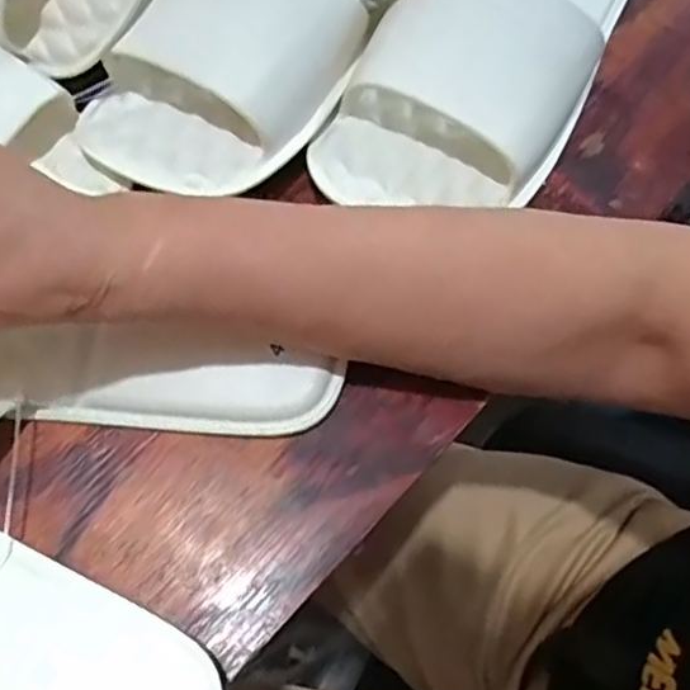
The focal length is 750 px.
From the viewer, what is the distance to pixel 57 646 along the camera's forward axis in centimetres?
26.5

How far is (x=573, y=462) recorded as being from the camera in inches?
20.35

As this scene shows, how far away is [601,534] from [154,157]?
0.328 metres

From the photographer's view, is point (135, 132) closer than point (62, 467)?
No

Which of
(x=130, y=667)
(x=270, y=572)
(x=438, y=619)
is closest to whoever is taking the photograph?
(x=130, y=667)

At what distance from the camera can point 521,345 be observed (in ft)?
0.931

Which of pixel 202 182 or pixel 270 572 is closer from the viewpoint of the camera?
pixel 270 572

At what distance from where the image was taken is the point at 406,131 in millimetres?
363

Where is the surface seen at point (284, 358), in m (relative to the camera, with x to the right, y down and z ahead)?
(-0.025, 0.006, 0.311)

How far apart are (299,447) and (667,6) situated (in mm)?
313

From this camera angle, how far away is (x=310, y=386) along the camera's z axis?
1.032ft

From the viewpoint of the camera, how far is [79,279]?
246 mm

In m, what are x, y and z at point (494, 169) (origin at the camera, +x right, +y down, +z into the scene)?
(0.069, -0.081, 0.351)

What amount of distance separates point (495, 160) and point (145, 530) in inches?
8.78

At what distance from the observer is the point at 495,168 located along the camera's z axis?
35.0 centimetres

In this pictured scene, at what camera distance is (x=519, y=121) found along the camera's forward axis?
0.350 m

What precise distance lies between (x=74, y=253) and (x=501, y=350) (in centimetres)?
15.6

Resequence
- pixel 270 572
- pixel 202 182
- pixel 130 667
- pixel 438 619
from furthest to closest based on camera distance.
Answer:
pixel 438 619 → pixel 202 182 → pixel 270 572 → pixel 130 667

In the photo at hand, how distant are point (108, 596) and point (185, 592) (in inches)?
1.19

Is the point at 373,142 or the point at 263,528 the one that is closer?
the point at 263,528

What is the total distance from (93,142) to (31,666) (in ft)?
0.726

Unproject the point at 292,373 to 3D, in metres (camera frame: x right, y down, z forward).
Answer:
(-0.022, 0.012, 0.312)

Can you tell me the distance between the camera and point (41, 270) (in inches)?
9.41
